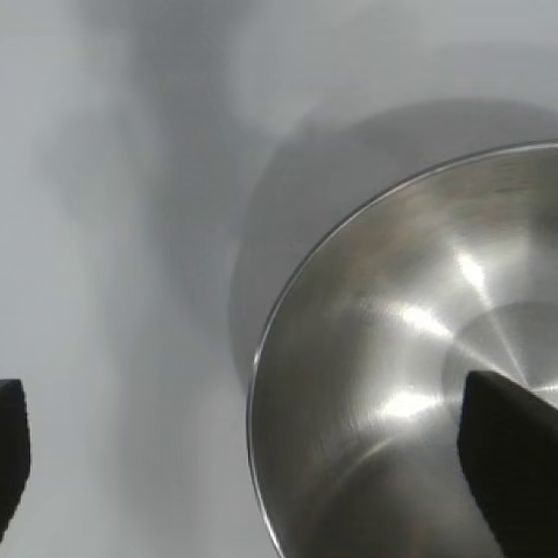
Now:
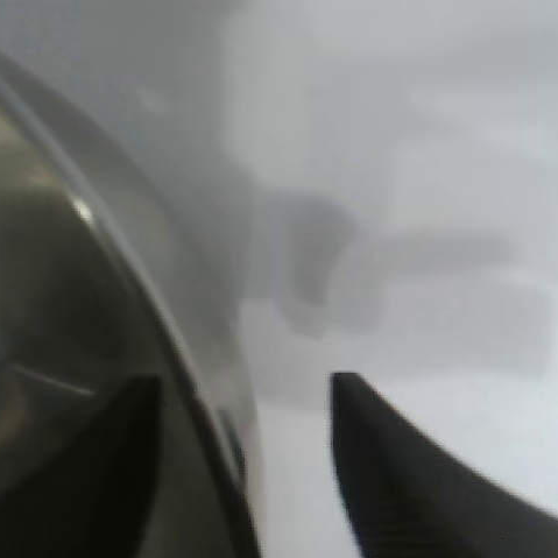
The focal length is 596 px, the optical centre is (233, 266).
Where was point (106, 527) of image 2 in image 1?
on the gripper
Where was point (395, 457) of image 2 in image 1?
on the gripper
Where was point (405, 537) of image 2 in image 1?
on the gripper
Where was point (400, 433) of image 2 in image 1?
on the gripper
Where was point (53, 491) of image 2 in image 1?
on the gripper
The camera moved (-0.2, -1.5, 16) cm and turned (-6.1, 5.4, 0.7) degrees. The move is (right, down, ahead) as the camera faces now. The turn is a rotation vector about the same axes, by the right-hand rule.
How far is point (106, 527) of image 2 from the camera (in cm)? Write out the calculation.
Match in image 1: it moves with the camera, so can't triangulate
Depth by eye ≈ 8.0 cm
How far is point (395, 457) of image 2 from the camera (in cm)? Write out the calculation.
Match in image 1: it moves with the camera, so can't triangulate
Depth by eye ≈ 8.6 cm
